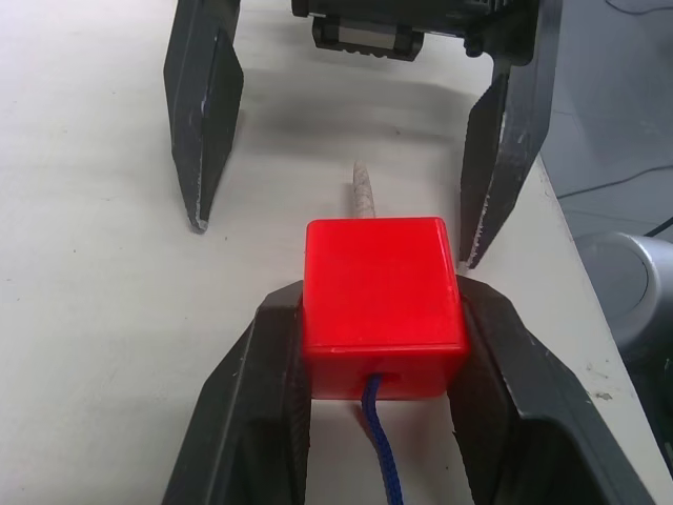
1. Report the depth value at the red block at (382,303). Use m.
approximately 0.076 meters
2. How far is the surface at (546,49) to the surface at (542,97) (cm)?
approximately 1.3 centimeters
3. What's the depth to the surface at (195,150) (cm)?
approximately 10.8 centimeters
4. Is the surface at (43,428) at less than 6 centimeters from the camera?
no
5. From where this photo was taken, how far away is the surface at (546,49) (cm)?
approximately 10.6 centimeters
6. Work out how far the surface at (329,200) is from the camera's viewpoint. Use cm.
approximately 12.7 centimeters
